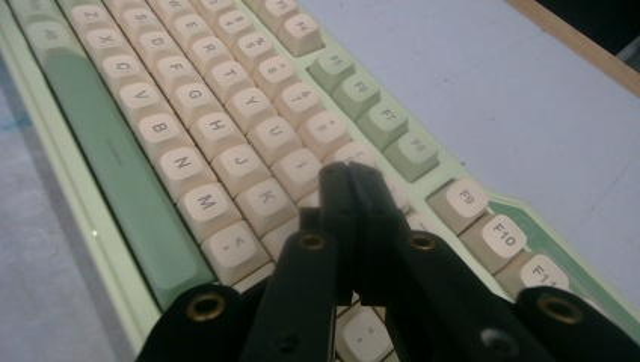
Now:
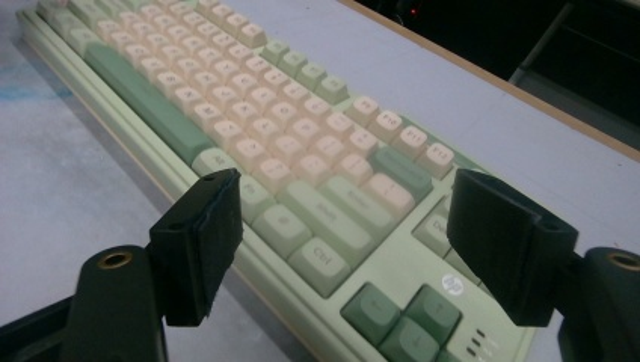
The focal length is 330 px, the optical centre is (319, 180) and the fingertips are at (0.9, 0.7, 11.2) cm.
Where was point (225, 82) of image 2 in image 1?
[246, 134]
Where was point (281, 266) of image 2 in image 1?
out of view
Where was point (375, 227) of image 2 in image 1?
out of view
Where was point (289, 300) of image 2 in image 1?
out of view
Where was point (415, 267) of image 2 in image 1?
out of view
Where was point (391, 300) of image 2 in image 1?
out of view
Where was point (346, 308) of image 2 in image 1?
out of view
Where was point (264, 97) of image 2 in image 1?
[302, 167]
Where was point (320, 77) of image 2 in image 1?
[397, 131]
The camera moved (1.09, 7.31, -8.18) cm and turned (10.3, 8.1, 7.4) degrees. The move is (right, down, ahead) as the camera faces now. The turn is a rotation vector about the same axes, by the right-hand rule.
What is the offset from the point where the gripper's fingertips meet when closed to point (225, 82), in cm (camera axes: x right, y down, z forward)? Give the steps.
Same point in image 1: (246, 134)
Lens distortion: small
Corrected for the turn = (246, 134) rotated by (-10.3, -8.1, -7.4) degrees = (194, 206)
Parallax in y = 206 - 82 = 124 px
Pixels from centre = 206 - 180 = 26 px
Depth = (focal length * move down - pixels from centre * move ahead) / parallax = (330 * 7.31 - 26 * (-8.18)) / 124 = (2412.3 - (-212.68)) / 124 = 2624.98 / 124 = 21.2 cm
Right of the camera = (x - centre x) * depth / focal length = (225 - 319) * 21.2 / 330 = -6.0 cm
Down from the camera = (y - centre y) * depth / focal length = (82 - 180) * 21.2 / 330 = -6.3 cm
Offset = (right, down, depth) - fingertips = (-6.0, -6.3, 21.2) - (0.9, 0.7, 11.2) = (-6.9, -7.0, 10.0) cm
Is that point where the fingertips would close? no
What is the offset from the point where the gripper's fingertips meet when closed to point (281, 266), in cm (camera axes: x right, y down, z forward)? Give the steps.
Same point in image 1: out of view, so can't triangulate
Depth ≈ 13.9 cm
Right of the camera = (x - centre x) * depth / focal length = (281 - 319) * 13.9 / 330 = -1.6 cm
Down from the camera = (y - centre y) * depth / focal length = (266 - 180) * 13.9 / 330 = 3.6 cm
Offset = (right, down, depth) - fingertips = (-1.6, 3.6, 13.9) - (0.9, 0.7, 11.2) = (-2.5, 2.9, 2.7) cm
Is that point where the fingertips would close? no
